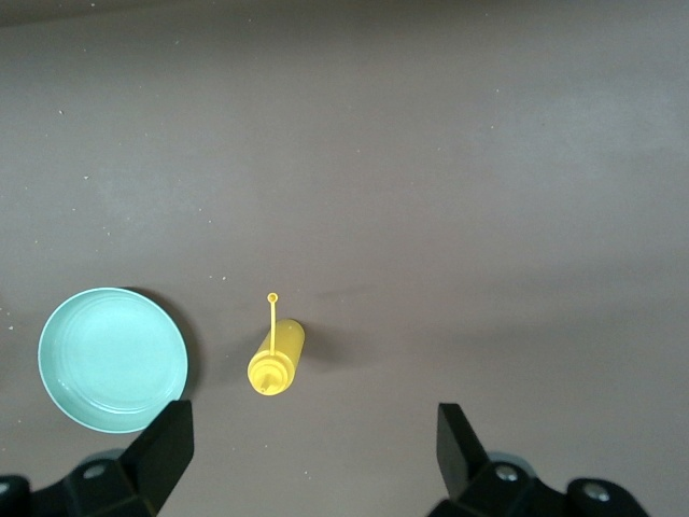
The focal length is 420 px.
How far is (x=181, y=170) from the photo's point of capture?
1.776ft

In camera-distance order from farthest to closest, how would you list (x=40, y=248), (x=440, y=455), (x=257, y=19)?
(x=40, y=248)
(x=257, y=19)
(x=440, y=455)

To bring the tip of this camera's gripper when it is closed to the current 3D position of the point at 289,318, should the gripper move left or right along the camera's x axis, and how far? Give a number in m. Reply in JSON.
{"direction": "left", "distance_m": 0.067}

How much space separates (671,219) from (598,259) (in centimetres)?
10.6

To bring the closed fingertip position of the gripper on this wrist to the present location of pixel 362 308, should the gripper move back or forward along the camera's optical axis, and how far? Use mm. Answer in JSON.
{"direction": "forward", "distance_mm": 392}

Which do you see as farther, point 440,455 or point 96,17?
point 96,17

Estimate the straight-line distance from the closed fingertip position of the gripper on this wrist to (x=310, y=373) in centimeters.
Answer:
41.6

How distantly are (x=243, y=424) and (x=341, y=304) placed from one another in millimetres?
220

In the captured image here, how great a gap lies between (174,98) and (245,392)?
400mm

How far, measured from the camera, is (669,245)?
1.775 ft

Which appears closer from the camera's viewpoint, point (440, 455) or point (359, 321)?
point (440, 455)

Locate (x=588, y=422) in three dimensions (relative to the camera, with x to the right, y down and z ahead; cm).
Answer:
(33.2, 22.3, 56.8)

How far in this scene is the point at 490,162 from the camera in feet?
1.752

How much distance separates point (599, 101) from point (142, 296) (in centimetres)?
63.5

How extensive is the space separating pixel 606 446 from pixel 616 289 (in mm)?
221

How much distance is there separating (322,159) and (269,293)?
189 millimetres

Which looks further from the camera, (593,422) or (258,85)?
(593,422)

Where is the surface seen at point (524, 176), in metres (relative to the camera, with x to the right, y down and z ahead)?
(0.229, -0.109, 0.535)

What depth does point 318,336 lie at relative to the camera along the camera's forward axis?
56.1cm

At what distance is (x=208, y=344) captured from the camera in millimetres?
566

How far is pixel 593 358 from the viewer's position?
558mm

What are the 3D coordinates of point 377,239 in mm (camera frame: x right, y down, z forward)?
(39, -27, 546)

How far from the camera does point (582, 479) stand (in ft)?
0.327

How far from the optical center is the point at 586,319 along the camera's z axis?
1.814ft

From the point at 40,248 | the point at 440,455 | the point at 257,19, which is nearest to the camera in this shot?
the point at 440,455

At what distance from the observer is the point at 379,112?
0.530 meters

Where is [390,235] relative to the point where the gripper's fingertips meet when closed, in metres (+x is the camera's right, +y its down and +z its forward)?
(0.067, -0.093, 0.381)
